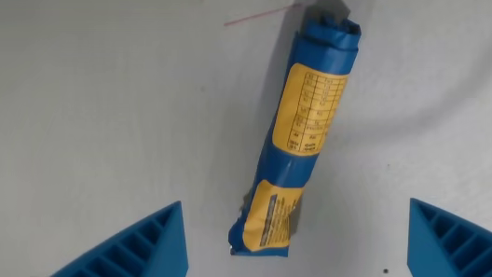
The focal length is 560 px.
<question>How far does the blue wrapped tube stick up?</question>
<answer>Around 3.6 cm</answer>
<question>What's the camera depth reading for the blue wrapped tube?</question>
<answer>Around 29.7 cm</answer>
